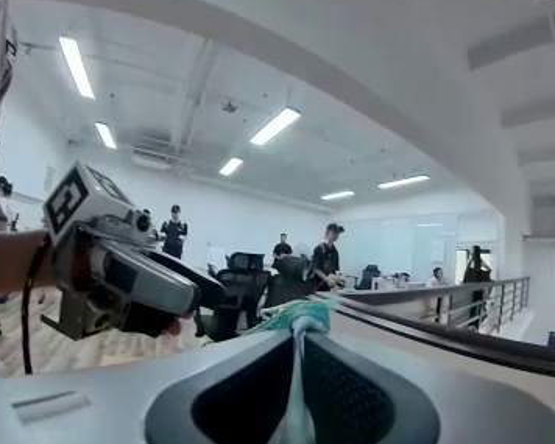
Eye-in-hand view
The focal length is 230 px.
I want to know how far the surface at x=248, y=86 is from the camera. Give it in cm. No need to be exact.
341 centimeters
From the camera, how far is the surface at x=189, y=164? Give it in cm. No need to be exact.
579 centimeters
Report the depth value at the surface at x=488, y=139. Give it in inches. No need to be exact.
95 inches
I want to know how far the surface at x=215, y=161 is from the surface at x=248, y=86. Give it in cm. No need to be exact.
271 centimeters
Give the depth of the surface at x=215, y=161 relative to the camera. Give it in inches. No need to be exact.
229 inches
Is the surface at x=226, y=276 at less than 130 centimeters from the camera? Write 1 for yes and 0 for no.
0
